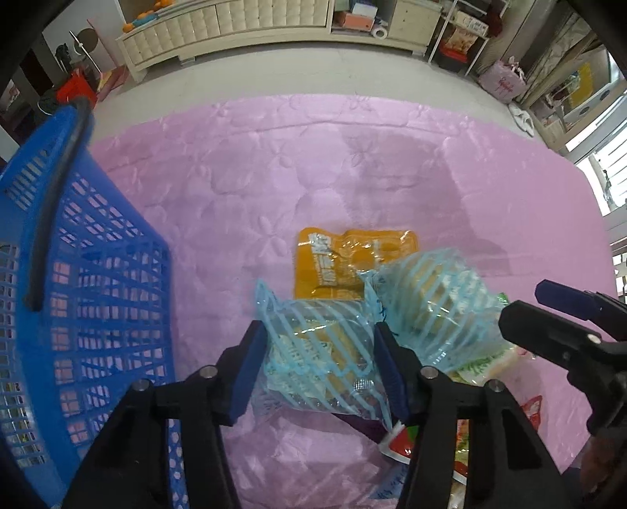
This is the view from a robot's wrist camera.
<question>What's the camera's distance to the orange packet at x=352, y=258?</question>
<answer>16.5 cm</answer>
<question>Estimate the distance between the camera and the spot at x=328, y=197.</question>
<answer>17.5 cm</answer>
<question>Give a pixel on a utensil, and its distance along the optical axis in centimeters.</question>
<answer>I can't answer that: there isn't a utensil in the photo.</answer>
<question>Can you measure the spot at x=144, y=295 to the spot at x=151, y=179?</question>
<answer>10.5 cm</answer>
